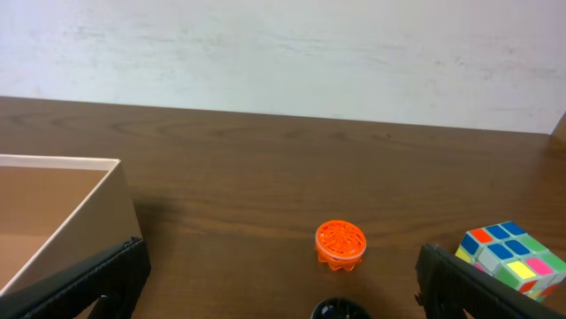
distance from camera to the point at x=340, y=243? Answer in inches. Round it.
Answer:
11 inches
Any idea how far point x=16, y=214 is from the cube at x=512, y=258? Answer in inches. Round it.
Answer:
18 inches
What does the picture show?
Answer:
A wooden surface with a puzzle cube, a small round orange object, a dark round object and part of an open box, with black gripper fingers at the bottom edge.
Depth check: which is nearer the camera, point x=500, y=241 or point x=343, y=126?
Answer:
Point x=500, y=241
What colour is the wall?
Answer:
The wall is white.
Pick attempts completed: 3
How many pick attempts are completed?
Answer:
3 pick attempts.
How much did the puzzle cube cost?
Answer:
Can't tell from the photo.
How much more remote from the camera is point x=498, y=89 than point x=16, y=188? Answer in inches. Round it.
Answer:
11 inches
